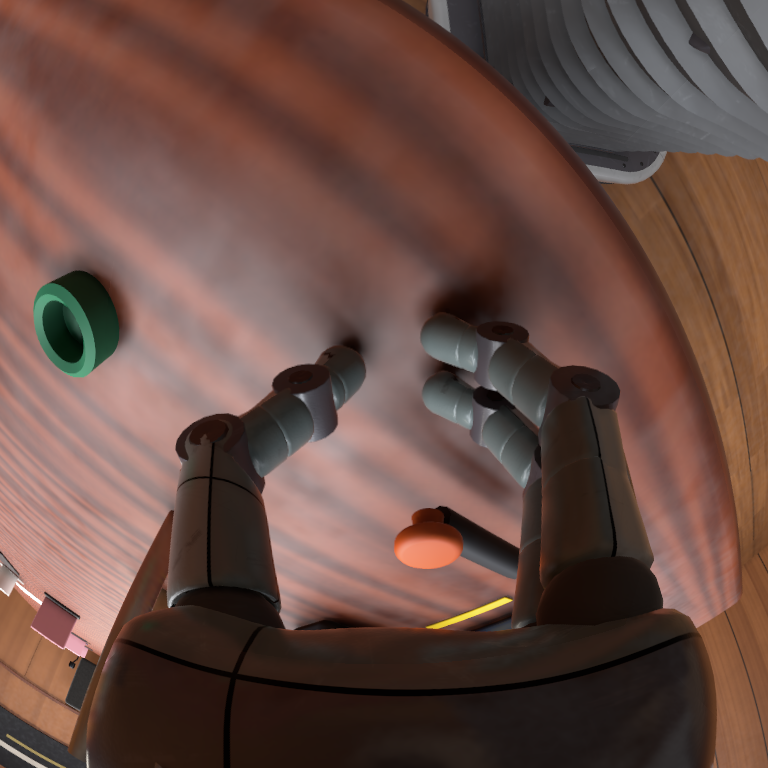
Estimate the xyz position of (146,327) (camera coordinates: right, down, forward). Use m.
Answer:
(-0.105, -0.025, 0.132)

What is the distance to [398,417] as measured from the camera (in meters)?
0.15

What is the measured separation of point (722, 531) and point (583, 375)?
0.34 meters

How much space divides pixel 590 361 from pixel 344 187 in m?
0.12

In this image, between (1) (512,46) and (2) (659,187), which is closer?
(1) (512,46)

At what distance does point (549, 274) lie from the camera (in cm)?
11.3

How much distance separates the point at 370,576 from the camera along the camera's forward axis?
226 mm

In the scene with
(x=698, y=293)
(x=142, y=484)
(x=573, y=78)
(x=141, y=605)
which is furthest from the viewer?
(x=698, y=293)

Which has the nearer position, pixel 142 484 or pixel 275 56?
pixel 275 56

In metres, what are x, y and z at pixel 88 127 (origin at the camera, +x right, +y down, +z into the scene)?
(-0.122, -0.106, 0.083)

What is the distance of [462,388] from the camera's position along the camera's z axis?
0.391 feet

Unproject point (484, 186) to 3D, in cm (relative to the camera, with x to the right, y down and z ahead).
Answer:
(3.2, -6.3, 9.9)

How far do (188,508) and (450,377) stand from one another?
0.311 feet

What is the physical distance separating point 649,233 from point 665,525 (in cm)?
93.8

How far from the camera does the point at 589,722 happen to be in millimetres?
17

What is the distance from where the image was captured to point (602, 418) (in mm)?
63

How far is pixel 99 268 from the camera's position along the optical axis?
117 mm

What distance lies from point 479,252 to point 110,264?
0.15 m

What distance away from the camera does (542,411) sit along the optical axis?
7.9 centimetres

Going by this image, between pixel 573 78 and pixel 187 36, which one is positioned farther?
pixel 573 78

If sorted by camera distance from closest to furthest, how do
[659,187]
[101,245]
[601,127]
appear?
1. [101,245]
2. [601,127]
3. [659,187]

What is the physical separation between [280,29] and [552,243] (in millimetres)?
119

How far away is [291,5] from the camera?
0.07 m
